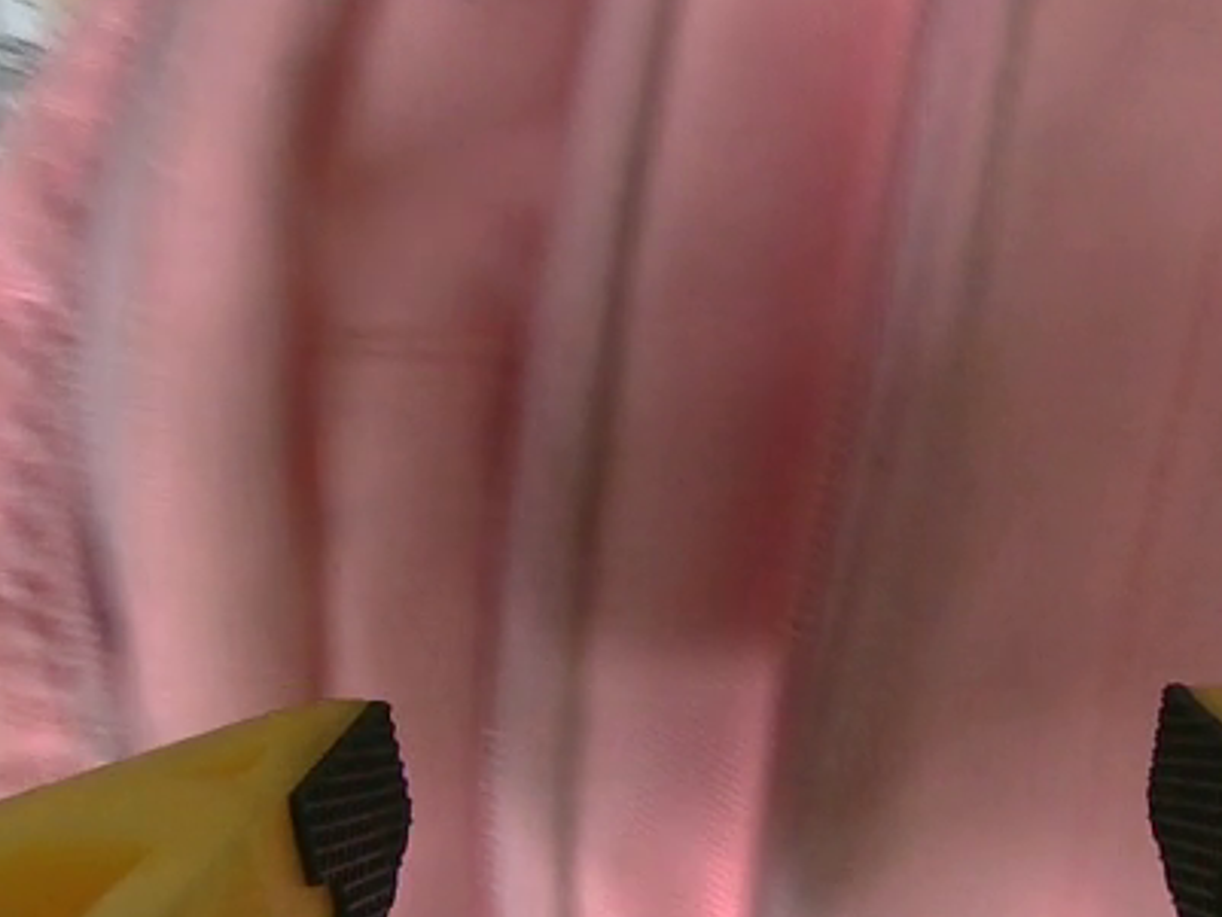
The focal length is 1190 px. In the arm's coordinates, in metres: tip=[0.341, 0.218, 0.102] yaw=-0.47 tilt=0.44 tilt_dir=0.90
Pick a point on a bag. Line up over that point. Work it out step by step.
Bag: at (866, 175)
Where the gripper would land: (757, 671)
Gap right in the picture ≈ 0.010 m
Gap up in the picture ≈ 0.046 m
Picture right, in the arm's axes = (cos(yaw), sin(yaw)) = (cos(-0.47), sin(-0.47)) = (0.892, -0.453)
Picture up, in the arm's axes = (-sin(yaw), cos(yaw)) = (0.453, 0.892)
Move = gap right · picture right + gap up · picture up = 0.010 · (0.892, -0.453) + 0.046 · (0.453, 0.892) = (0.030, 0.037) m
New position = tip + move = (0.341, 0.218) + (0.030, 0.037) = (0.371, 0.255) m
Distance to move = √(0.030² + 0.037²) = 0.048 m
Lined up to begin with (within 0.02 m)? 0.048 ≥ 0.02, so no
